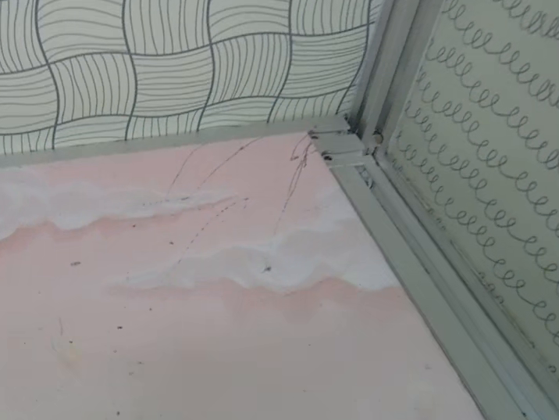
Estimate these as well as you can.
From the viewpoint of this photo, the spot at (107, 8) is 0.40m away.
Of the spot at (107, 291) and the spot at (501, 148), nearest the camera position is the spot at (107, 291).
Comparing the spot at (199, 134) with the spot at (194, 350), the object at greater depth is the spot at (199, 134).
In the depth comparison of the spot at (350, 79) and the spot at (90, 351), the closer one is the spot at (90, 351).
